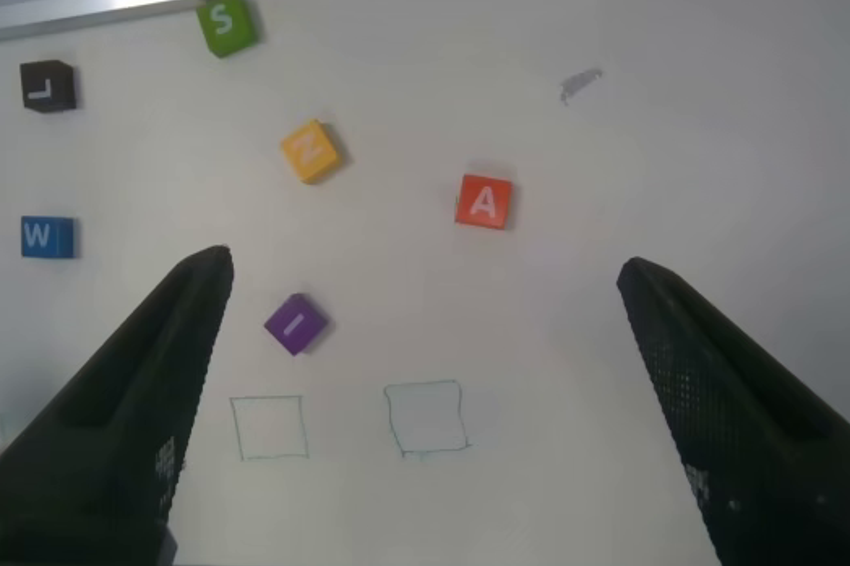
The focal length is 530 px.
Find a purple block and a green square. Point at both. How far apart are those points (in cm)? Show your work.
Purple block: at (296, 325), depth ~ 34.4 cm
Green square: at (227, 26), depth ~ 33.4 cm
Gap across the image ~ 19.5 cm
Depth gap = 34.4 - 33.4 = 1.0 cm
Total distance = sqrt(gap across the image**2 + depth gap**2) = sqrt(19.5**2 + 1.0**2) = 19.5 cm
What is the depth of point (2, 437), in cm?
40.1
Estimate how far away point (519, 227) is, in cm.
33.5
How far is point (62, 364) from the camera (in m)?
0.39
